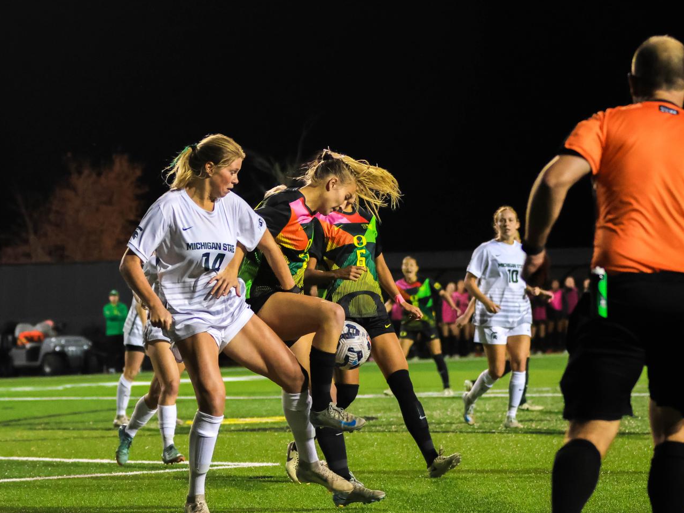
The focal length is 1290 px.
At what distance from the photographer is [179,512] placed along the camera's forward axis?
311 inches

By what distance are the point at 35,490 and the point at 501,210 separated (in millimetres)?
7050

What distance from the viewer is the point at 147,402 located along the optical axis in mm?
11182

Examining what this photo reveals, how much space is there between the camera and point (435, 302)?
31.6 m

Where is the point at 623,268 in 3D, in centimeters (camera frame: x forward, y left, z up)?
(482, -104, -5)

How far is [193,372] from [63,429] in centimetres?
867

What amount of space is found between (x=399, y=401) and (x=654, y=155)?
424cm

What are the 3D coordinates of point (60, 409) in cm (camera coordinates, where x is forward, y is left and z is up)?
(1952, 427, -232)

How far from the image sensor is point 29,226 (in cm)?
6830

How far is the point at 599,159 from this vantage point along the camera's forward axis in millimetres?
4908

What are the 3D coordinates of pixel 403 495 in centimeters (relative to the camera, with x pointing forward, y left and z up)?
(847, -40, -155)

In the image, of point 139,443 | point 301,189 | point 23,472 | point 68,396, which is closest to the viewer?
point 301,189

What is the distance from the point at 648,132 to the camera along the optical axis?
16.0 feet

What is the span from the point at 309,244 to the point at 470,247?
137 ft

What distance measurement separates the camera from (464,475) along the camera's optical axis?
31.2 ft

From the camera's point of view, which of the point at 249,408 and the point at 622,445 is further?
the point at 249,408

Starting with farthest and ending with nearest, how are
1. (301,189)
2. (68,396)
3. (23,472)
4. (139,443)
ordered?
(68,396), (139,443), (23,472), (301,189)

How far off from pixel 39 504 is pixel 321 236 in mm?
2640

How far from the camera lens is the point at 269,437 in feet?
43.6

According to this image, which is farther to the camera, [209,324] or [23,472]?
[23,472]

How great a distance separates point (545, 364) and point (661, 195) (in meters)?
23.9

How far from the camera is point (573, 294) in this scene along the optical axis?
33.7 metres

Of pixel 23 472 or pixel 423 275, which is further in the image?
pixel 423 275
